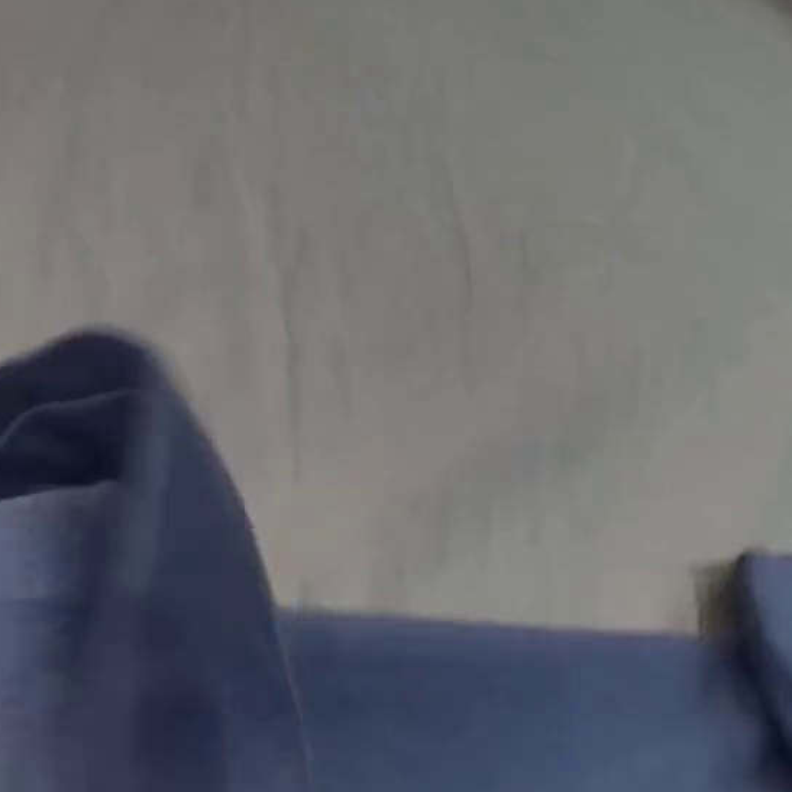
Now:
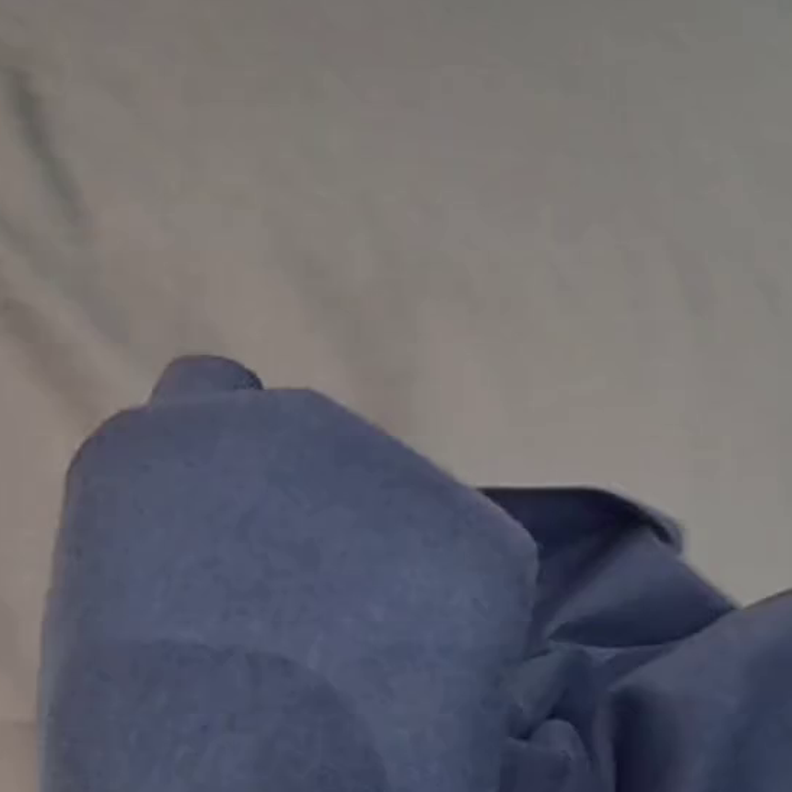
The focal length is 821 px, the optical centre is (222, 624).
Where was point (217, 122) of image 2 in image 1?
out of view
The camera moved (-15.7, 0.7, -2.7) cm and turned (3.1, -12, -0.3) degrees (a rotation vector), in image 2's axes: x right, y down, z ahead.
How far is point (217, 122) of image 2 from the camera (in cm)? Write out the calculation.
Same point in image 1: out of view, so can't triangulate
Depth ≈ 24.8 cm
